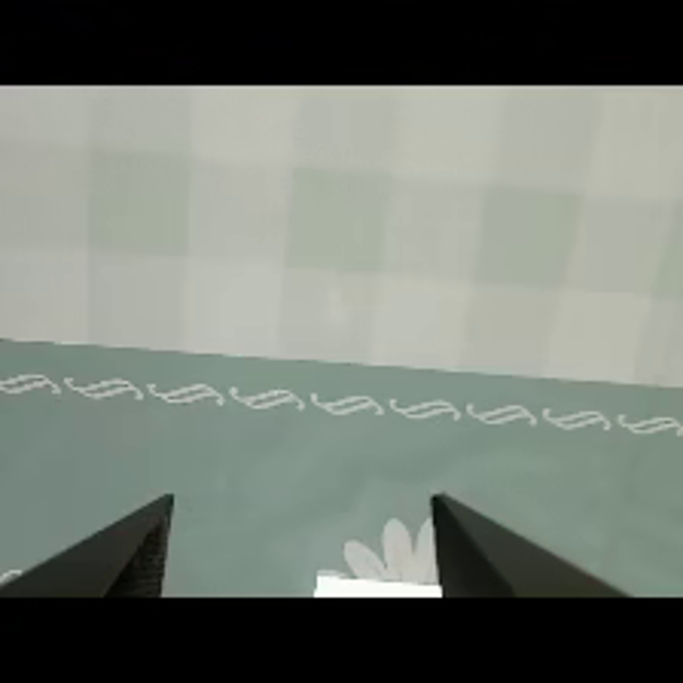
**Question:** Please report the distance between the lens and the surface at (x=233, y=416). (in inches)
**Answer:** 12.5 in

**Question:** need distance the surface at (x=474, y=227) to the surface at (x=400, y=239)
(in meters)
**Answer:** 0.031 m

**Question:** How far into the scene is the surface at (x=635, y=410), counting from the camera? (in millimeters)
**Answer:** 329 mm

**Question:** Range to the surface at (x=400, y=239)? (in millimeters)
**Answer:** 296 mm

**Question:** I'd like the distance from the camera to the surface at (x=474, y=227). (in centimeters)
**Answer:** 29.6 cm

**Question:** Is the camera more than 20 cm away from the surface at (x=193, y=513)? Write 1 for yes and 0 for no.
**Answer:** 1

